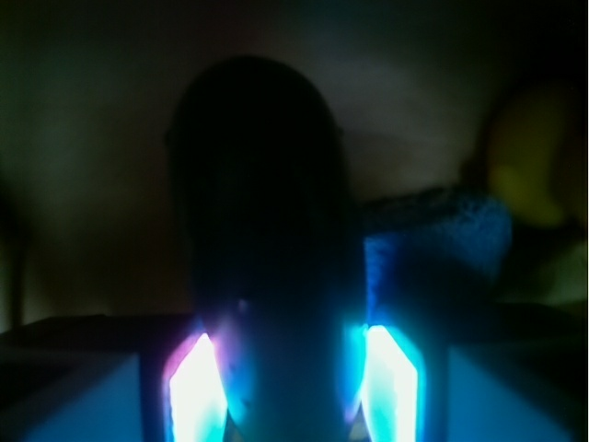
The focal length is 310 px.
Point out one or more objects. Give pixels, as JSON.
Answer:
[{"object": "plastic pickle", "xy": [261, 230]}]

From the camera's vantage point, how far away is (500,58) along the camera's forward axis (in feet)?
0.235
